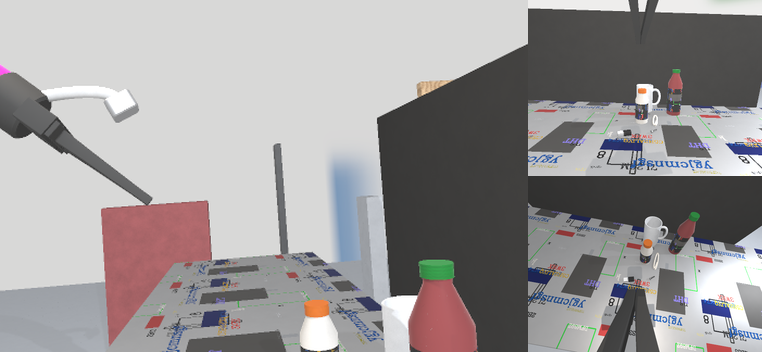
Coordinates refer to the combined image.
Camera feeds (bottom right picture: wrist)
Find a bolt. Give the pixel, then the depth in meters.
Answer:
(651,278), 0.377 meters

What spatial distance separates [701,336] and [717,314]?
10.5 centimetres

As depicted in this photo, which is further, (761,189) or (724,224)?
(724,224)

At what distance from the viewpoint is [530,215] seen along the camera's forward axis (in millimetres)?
482

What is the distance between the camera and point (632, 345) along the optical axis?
0.28 meters

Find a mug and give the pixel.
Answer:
[653, 231]

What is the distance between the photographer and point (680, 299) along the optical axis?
1.164 ft

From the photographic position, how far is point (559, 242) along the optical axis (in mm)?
423

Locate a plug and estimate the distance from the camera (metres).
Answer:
(628, 279), 0.360 metres

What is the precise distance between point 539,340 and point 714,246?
2.540ft

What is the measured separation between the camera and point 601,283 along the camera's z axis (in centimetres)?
35.7

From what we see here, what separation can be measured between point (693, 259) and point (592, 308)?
463mm

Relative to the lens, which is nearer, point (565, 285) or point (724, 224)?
point (565, 285)

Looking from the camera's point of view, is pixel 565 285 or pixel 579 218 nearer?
pixel 565 285

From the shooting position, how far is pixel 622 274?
380 millimetres

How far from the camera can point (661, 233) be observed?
50.6 cm

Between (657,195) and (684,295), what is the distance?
2.157 feet

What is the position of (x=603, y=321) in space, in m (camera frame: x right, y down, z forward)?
(-0.133, 0.185, 0.302)

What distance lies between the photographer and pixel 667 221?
0.80m

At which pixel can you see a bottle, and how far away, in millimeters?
(646, 252), 329 millimeters

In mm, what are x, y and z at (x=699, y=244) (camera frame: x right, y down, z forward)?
(294, -106, 497)
